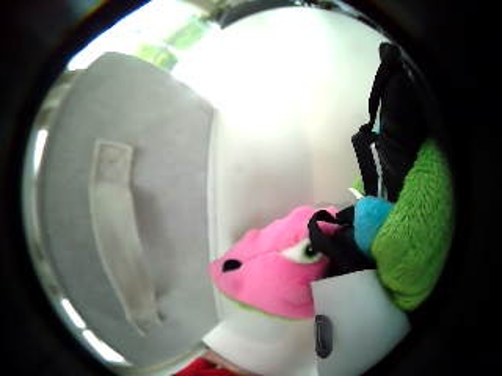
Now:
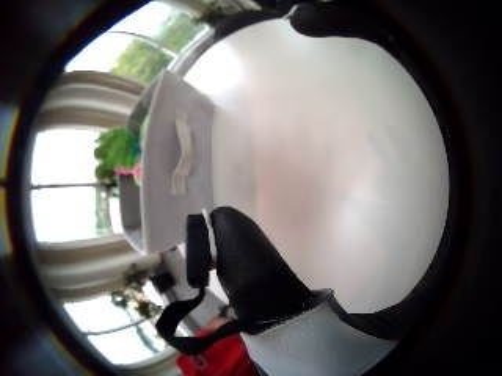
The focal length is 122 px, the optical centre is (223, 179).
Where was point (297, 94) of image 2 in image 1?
out of view
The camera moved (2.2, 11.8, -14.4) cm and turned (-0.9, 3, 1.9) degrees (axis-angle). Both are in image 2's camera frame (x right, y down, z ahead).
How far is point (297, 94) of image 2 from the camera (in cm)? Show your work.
Match in image 1: out of view, so can't triangulate
Depth by eye ≈ 18.0 cm
